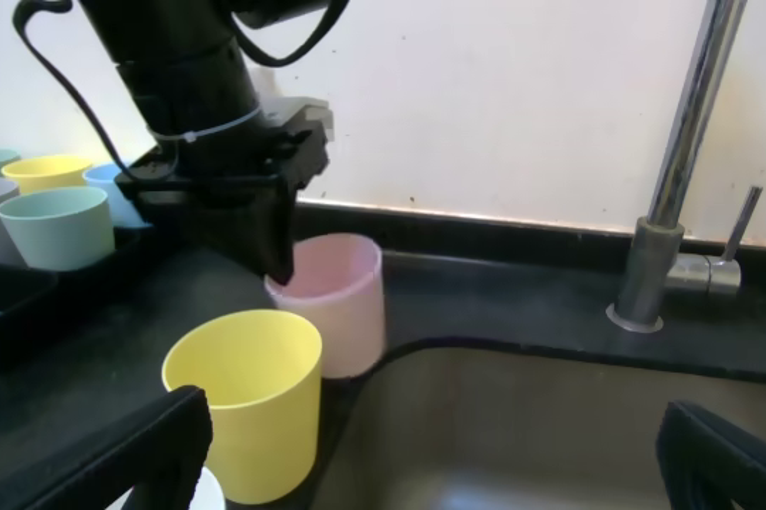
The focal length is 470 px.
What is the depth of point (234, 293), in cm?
42.1
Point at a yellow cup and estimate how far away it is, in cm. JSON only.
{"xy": [247, 356], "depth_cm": 26.5}
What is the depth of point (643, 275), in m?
0.38
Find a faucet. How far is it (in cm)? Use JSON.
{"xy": [660, 269], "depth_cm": 37.5}
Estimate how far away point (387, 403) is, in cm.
33.3
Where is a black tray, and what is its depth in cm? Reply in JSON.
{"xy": [41, 302], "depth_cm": 34.2}
